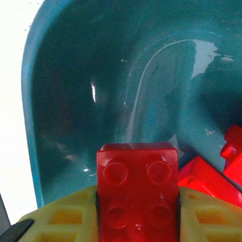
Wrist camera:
| TCP line-up move for the square red brick at column 137, row 177 (centimetres; use signs: + is right and down) | (-0.1, -1.8) |
